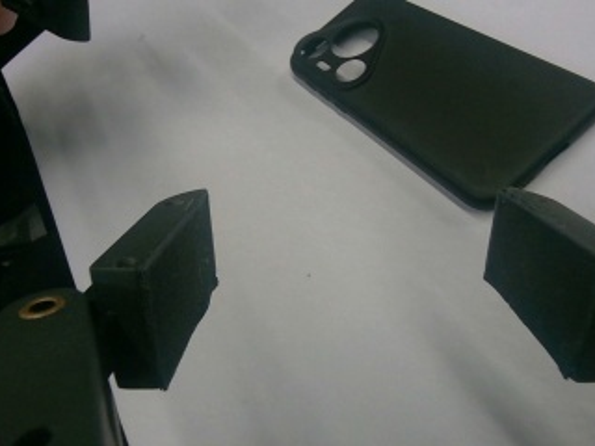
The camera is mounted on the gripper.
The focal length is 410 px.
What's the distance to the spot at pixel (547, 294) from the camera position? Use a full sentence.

Looking through the camera, the spot at pixel (547, 294) is about 3.2 in away.

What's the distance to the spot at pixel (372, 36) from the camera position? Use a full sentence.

Looking through the camera, the spot at pixel (372, 36) is about 9.4 in away.

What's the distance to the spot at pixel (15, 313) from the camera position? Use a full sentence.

Looking through the camera, the spot at pixel (15, 313) is about 2.7 in away.

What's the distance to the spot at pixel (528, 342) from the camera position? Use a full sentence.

Looking through the camera, the spot at pixel (528, 342) is about 5.5 in away.

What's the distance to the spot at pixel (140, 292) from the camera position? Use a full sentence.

Looking through the camera, the spot at pixel (140, 292) is about 2.8 in away.

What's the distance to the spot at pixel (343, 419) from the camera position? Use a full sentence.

Looking through the camera, the spot at pixel (343, 419) is about 6.1 in away.

